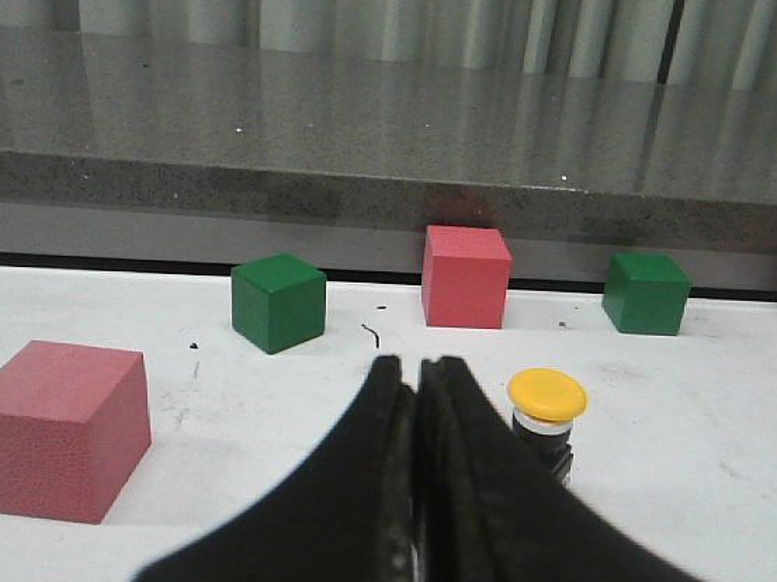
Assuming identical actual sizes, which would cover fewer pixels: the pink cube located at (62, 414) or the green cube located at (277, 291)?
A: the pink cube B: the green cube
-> B
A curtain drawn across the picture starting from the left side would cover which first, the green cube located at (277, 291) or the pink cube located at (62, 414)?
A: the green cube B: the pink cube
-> B
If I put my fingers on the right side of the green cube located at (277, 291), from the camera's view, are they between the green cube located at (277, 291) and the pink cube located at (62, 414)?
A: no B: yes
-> A
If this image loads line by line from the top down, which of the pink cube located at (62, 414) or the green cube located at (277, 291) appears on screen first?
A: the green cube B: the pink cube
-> A
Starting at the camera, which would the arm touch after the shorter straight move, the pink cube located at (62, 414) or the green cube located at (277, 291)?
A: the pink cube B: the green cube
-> A
